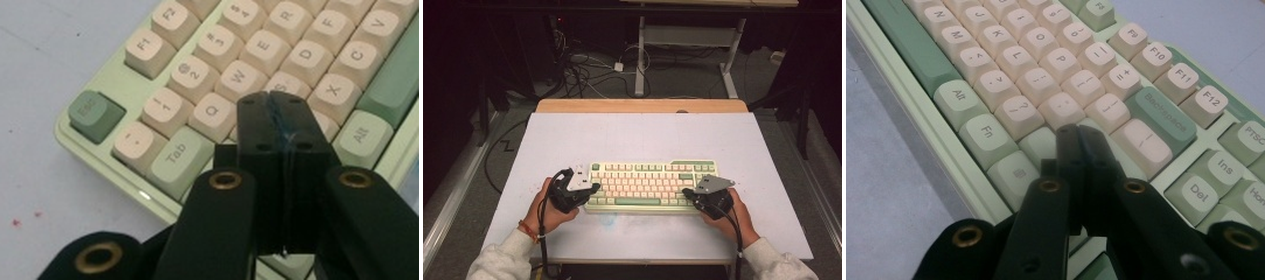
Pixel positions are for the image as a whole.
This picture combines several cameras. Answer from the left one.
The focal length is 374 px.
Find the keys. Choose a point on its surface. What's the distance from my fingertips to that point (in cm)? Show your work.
Where the fingertips would meet: pixel (265, 131), depth ~ 10.8 cm
Keys: pixel (263, 52), depth ~ 16.2 cm
Ahead = object depth - fingertip depth = 16.2 - 10.8 = 5.4 cm
Right of the fingertips ~ 0.1 cm
Down from the fingertips ~ -3.7 cm
Total distance = sqrt(ahead**2 + right**2 + down**2) = sqrt(5.4**2 + 0.1**2 + (-3.7)**2) = 6.5 cm
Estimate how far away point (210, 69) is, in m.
0.161
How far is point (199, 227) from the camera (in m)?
0.065
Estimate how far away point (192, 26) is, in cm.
17.5
